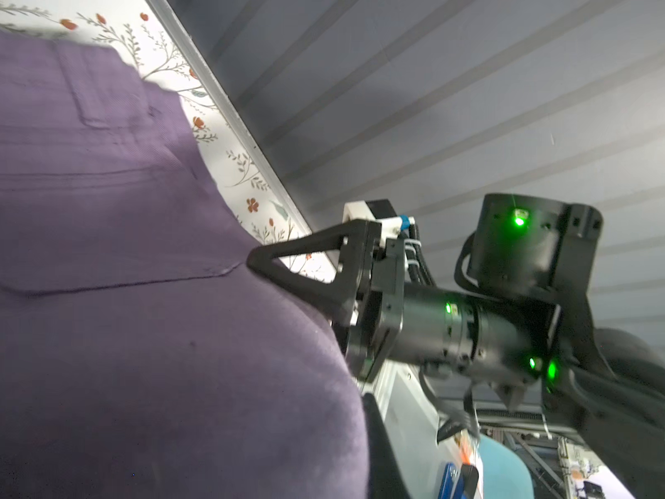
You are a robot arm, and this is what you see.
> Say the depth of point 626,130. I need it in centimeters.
23.5
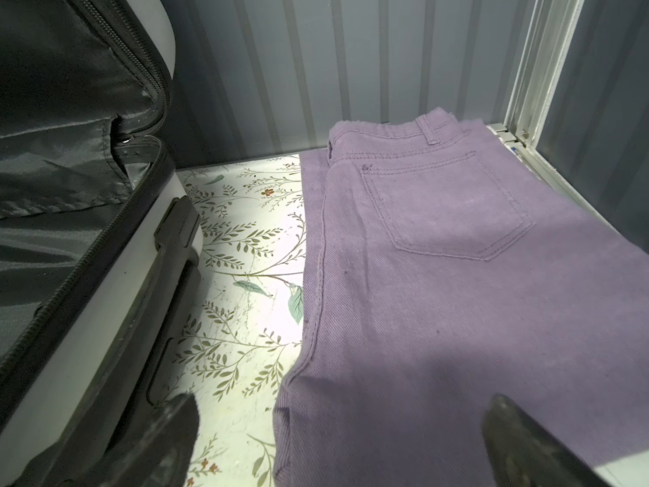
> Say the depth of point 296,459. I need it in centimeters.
14.3
